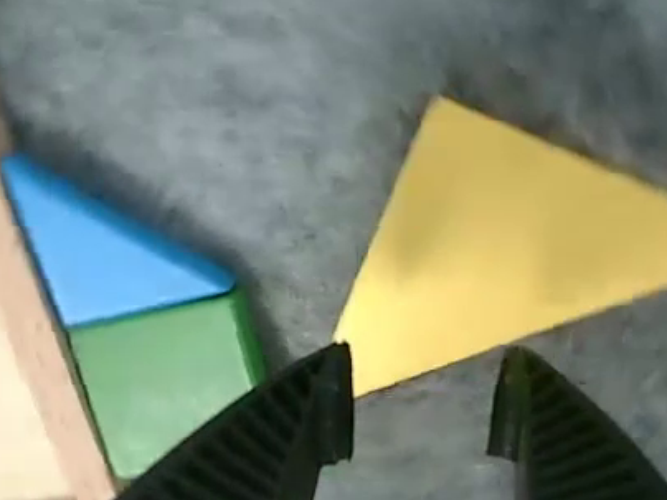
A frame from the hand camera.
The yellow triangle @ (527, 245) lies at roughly 14.0 cm from the camera.
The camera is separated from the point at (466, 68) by 13.9 cm.
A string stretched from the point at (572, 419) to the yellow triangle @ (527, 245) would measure 4.3 cm.
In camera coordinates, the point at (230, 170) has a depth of 15.2 cm.
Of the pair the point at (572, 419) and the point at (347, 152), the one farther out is the point at (347, 152).
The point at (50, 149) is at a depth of 15.5 cm.
